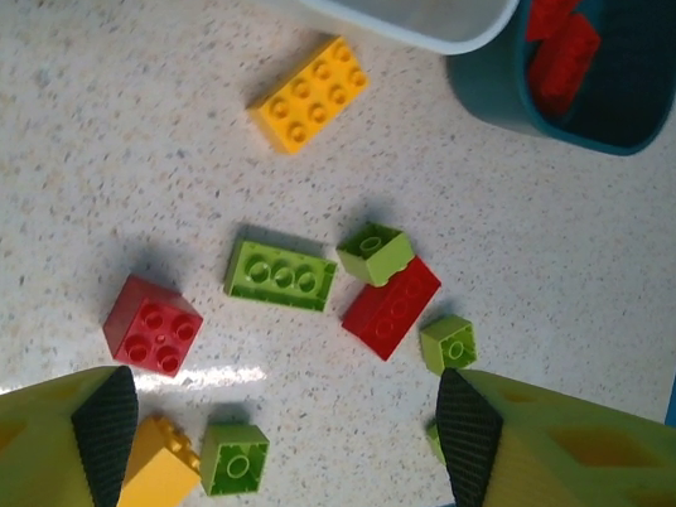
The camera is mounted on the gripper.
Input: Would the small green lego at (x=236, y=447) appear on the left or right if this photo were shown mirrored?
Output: Right
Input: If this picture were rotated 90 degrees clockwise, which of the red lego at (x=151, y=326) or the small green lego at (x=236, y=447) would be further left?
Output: The small green lego
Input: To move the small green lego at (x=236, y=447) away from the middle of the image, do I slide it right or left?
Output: Left
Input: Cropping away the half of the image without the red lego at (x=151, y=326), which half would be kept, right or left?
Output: Left
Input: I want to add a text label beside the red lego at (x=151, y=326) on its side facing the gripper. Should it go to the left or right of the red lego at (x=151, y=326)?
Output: Right
